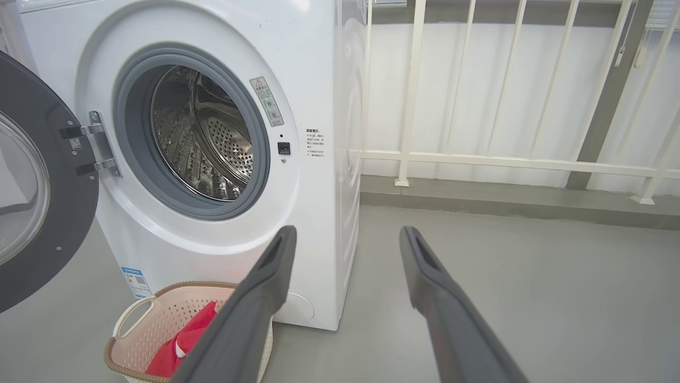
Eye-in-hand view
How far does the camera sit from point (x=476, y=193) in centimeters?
126.6cm
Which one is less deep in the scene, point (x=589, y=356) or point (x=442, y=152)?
Point (x=589, y=356)
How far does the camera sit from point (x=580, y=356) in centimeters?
58.1cm
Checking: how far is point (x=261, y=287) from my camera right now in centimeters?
7.8cm
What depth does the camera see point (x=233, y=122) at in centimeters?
84.0cm
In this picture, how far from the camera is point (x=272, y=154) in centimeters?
48.1cm
